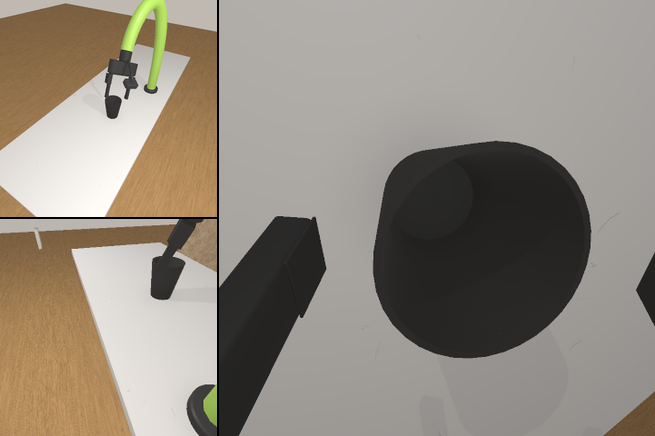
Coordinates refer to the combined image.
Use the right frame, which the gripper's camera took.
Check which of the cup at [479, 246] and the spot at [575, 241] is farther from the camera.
The cup at [479, 246].
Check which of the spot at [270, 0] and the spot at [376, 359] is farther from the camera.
The spot at [376, 359].
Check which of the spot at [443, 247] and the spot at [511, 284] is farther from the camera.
The spot at [443, 247].
